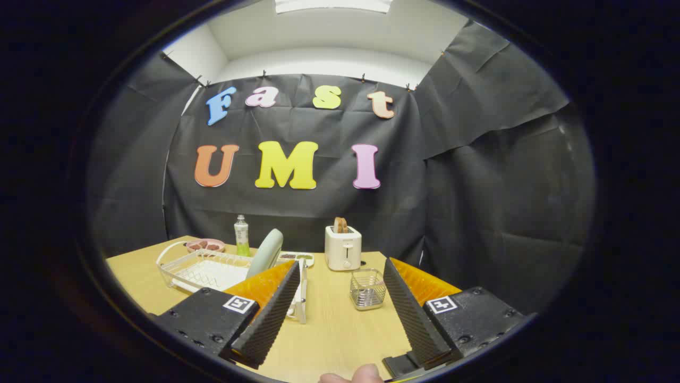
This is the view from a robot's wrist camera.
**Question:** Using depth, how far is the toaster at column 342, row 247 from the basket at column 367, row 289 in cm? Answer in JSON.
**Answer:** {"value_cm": 26.4}

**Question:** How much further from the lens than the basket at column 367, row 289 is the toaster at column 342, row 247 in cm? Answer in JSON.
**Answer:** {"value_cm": 25.5}

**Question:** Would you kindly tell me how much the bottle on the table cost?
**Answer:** I can't tell its price from a photo.

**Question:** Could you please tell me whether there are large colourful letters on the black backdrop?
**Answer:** Yes, there are large colourful letters on the black backdrop.

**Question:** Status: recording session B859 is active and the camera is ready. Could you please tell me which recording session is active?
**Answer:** Session B859.

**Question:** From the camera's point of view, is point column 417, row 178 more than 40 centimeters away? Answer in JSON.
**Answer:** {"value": true}

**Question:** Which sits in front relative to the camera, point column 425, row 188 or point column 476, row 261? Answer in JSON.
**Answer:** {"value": "point column 476, row 261"}

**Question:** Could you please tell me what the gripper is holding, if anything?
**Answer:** Nothing; it's open and empty.

